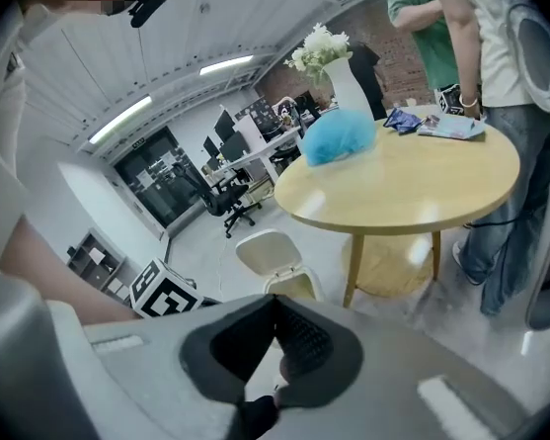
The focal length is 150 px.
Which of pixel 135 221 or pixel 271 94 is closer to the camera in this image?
pixel 135 221

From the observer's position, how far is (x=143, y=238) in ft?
7.434

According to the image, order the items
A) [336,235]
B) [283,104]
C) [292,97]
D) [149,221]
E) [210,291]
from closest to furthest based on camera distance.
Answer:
[336,235] → [210,291] → [283,104] → [149,221] → [292,97]

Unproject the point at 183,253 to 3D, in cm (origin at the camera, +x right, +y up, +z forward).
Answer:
(-164.3, -59.7, 238.1)

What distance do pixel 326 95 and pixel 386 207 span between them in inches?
168.60

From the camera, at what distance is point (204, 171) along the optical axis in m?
3.751

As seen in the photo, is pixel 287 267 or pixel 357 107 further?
pixel 287 267

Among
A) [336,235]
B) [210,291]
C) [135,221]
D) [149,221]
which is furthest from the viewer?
[149,221]

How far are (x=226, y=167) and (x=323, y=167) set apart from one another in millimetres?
2099

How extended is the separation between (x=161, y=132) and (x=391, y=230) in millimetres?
5208

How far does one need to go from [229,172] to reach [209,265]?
145.4 centimetres

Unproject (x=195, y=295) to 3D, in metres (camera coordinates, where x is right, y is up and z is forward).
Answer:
(-0.099, -0.093, 0.159)

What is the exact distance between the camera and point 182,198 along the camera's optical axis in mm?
4019

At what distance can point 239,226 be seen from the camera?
205.8 centimetres

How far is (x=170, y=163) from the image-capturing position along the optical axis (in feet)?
11.904

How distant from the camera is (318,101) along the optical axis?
320.2 cm

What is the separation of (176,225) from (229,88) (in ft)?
14.250

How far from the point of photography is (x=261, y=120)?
4.292 feet

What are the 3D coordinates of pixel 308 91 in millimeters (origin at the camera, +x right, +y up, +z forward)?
(804, 3060, 2885)

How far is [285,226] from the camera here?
4.973ft

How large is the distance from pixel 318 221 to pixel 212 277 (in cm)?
155.5

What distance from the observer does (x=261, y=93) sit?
4.158 m
